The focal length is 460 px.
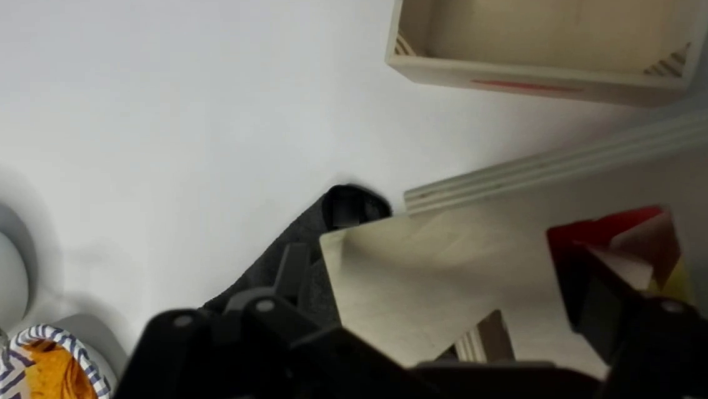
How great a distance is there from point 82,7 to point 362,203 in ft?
1.01

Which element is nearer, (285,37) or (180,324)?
(180,324)

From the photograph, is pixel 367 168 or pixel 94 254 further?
pixel 94 254

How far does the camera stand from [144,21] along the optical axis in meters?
0.37

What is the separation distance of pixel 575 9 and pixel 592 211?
0.16m

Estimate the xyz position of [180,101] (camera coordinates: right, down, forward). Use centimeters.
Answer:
(-13.9, -7.8, 36.4)

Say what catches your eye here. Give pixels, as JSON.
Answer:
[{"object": "lid", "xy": [439, 264]}]

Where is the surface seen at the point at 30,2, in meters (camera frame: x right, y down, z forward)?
(-0.297, -0.181, 0.418)

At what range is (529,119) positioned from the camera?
0.903 feet

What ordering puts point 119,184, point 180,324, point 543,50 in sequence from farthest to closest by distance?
point 119,184 > point 543,50 > point 180,324

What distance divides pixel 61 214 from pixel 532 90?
41.6 cm

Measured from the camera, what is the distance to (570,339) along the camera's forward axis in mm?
163

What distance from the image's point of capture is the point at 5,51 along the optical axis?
43.6 cm

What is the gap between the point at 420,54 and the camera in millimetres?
257

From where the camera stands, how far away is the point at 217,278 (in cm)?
36.5

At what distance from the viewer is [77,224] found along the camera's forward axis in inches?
16.47

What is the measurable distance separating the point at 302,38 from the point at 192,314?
0.26 m

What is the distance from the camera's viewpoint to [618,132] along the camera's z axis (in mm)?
261
